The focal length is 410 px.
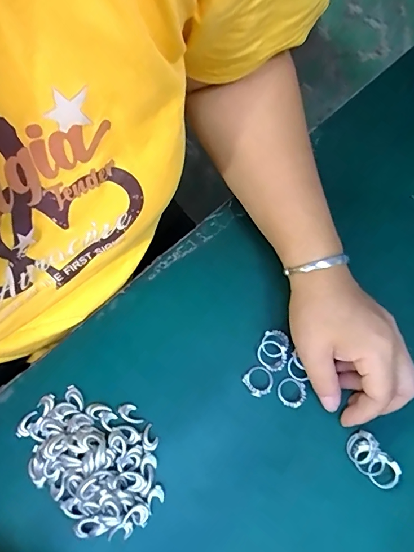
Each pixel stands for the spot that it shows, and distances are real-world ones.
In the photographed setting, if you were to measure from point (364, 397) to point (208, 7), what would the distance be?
0.268 m

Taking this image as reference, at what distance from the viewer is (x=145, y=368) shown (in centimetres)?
33.2

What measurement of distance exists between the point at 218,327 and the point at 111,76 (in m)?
0.216

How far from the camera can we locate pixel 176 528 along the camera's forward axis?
29.4 centimetres

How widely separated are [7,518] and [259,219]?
29.4 centimetres

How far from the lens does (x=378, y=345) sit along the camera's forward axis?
28.2 centimetres

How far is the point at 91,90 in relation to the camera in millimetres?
188

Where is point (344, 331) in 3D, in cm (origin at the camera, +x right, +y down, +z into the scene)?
(9.7, 3.9, 28.9)

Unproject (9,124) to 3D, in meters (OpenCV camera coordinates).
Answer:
(-0.088, -0.068, 0.184)

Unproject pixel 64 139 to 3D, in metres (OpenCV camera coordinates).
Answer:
(-0.069, -0.066, 0.199)

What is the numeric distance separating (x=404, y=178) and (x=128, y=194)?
0.294 metres

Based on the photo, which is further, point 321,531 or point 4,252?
point 321,531

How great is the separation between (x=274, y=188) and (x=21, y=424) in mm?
263

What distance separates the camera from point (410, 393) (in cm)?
29.6

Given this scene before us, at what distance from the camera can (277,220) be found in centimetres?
32.1

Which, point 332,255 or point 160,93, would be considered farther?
point 332,255

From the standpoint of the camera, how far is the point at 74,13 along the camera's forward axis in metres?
0.160

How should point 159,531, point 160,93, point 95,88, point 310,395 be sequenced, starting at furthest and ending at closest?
1. point 310,395
2. point 159,531
3. point 160,93
4. point 95,88

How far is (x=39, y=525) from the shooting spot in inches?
11.64

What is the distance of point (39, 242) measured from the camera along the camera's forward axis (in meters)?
0.234

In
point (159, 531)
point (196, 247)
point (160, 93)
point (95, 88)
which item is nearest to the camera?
point (95, 88)

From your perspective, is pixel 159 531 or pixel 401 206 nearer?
pixel 159 531

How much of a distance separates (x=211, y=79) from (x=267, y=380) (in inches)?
9.09
